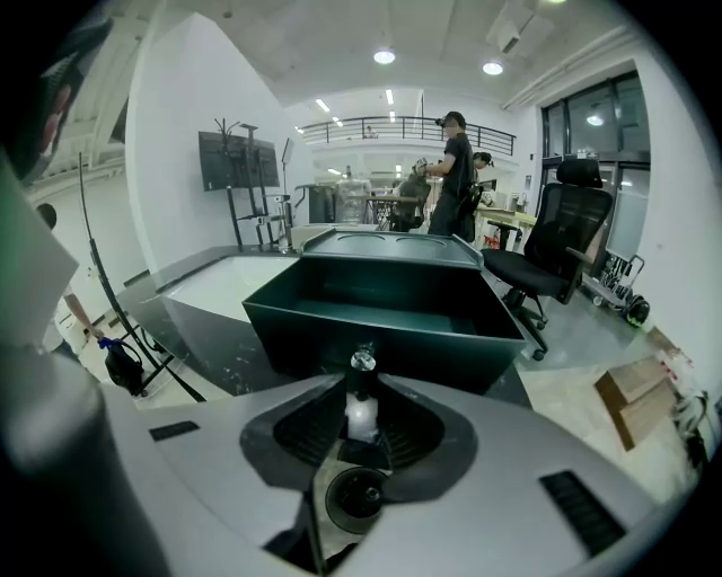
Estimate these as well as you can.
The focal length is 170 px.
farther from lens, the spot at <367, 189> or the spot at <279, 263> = The spot at <367, 189>.
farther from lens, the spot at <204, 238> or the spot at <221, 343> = The spot at <204, 238>.
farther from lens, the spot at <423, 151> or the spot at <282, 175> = The spot at <423, 151>.
